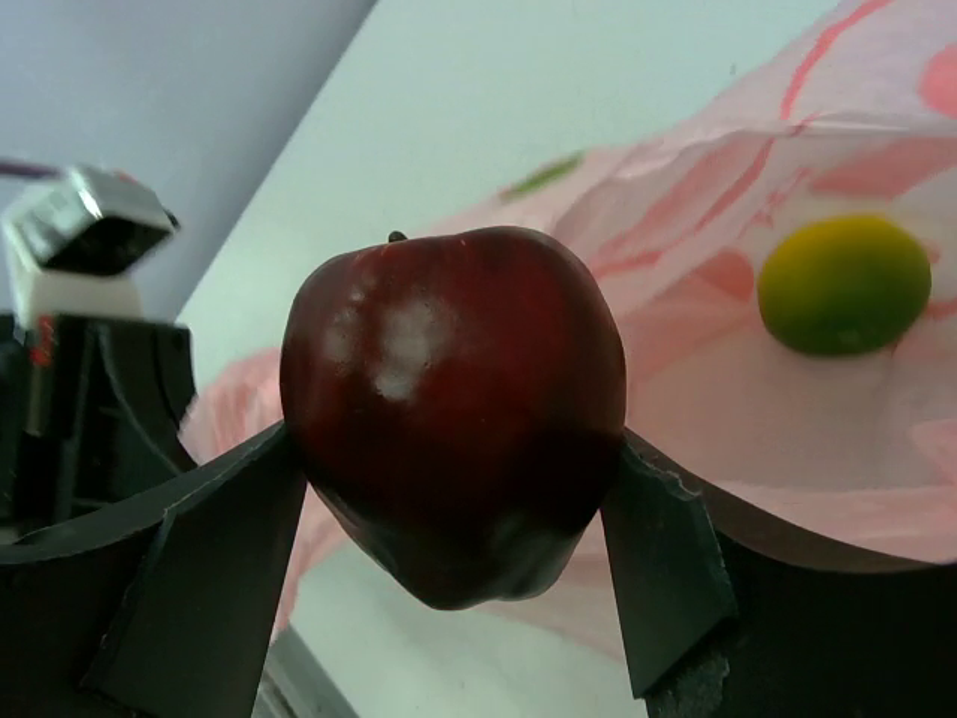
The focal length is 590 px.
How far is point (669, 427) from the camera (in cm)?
35.8
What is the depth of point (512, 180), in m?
0.502
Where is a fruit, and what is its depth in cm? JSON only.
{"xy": [453, 365], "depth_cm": 10.6}
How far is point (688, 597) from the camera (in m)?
0.087
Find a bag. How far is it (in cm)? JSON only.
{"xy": [842, 127], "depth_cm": 36.3}
